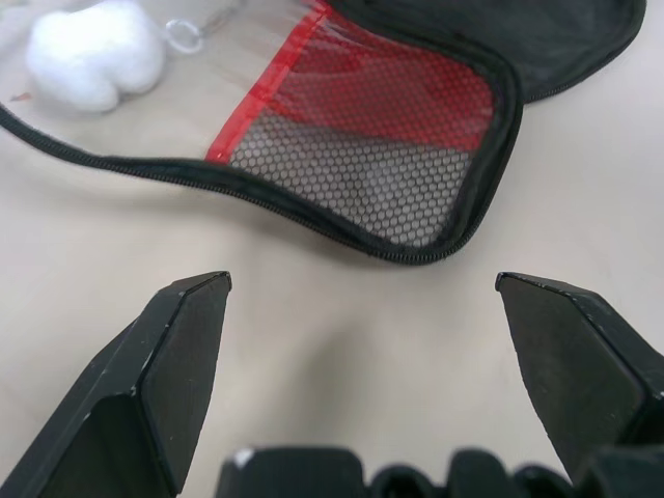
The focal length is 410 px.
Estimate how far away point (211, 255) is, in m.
0.16
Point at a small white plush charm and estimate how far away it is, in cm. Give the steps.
Location: (93, 56)
Opposite edges: (31, 73), (163, 41)
Size in the image = √((163 − 31)² + (73 − 41)²) = 136 px
Real size ≈ 5.9 cm
Distance from the camera = focal length × real size / size in the image = 410 × 5.9 / 136 = 17.8 cm
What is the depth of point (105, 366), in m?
0.06
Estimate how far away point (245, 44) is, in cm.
21.1
